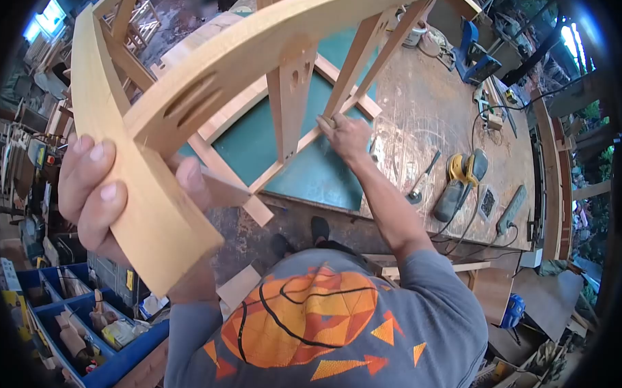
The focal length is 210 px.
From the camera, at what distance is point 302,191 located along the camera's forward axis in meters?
0.522

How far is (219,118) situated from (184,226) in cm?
129.0

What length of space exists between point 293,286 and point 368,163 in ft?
0.934

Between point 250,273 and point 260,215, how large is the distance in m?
0.801

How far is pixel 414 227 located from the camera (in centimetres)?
35.7

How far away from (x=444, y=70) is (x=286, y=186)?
866mm

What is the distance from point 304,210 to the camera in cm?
133.0

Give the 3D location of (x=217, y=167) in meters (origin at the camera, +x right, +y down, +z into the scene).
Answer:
(-0.233, -0.066, 0.485)

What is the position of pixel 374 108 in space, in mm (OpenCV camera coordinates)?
(179, -239, 540)

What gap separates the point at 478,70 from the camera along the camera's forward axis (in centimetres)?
56.6

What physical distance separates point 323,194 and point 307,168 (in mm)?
77

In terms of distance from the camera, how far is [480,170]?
48.4 centimetres

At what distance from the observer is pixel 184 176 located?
94 millimetres

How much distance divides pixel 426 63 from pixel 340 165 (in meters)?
0.663

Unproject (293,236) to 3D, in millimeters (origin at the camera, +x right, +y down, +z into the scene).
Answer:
(-114, 271, 1327)

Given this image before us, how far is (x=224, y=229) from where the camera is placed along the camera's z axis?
1343mm

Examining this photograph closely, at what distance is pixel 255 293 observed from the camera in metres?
0.320

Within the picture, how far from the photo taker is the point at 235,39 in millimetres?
80
